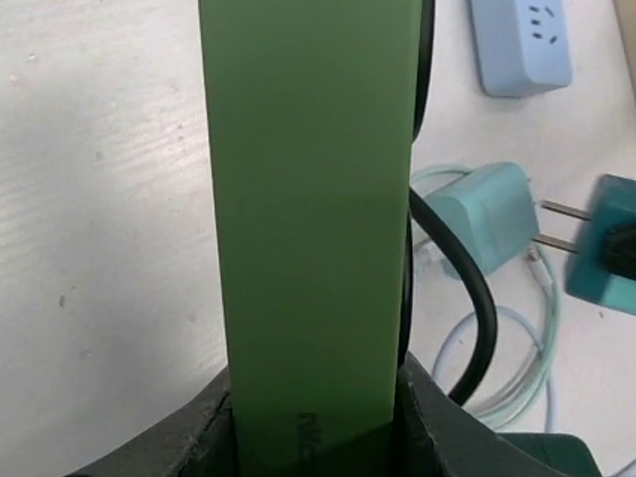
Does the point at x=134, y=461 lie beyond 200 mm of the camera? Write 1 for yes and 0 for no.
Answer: 0
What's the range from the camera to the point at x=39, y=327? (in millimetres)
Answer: 190 mm.
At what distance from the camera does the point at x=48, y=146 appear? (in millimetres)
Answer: 196 mm.
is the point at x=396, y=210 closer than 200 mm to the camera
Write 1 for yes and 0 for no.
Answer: 1
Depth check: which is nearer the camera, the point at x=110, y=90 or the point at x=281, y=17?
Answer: The point at x=281, y=17.
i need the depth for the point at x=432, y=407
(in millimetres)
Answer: 101 mm.
